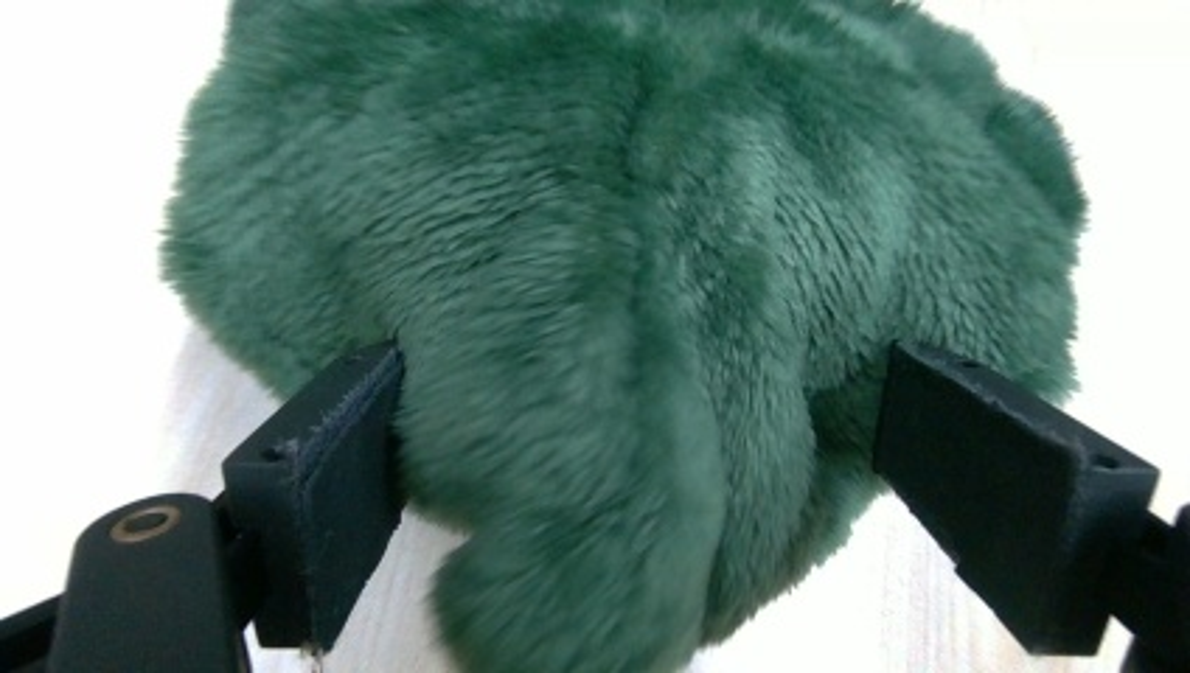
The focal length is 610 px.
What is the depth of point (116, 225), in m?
0.148
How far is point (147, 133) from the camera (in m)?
0.155
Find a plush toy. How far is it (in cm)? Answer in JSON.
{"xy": [632, 211], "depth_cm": 7.4}
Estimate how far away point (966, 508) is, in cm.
7.4
